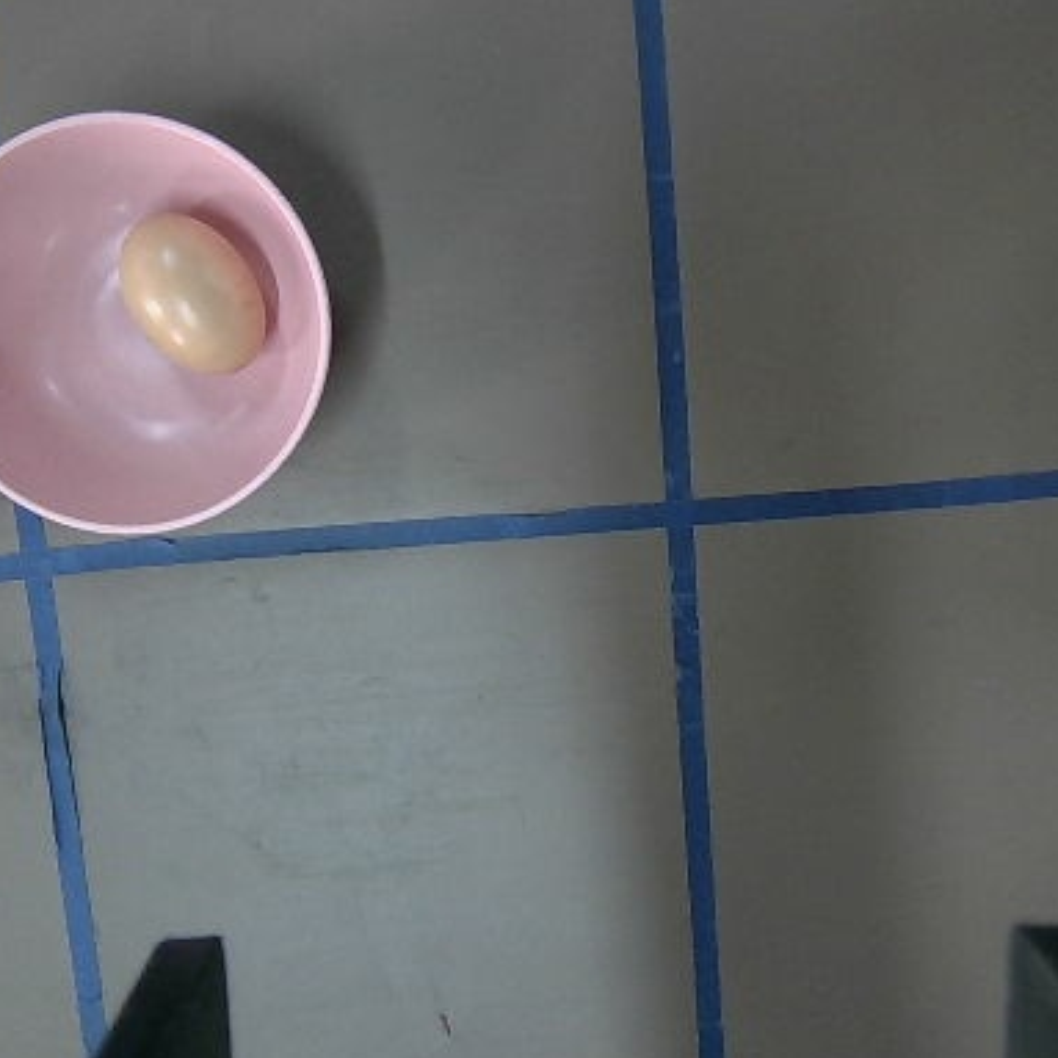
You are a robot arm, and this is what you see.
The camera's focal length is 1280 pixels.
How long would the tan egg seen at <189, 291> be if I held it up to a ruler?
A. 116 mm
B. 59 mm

B

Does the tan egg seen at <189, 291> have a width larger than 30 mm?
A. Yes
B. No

A

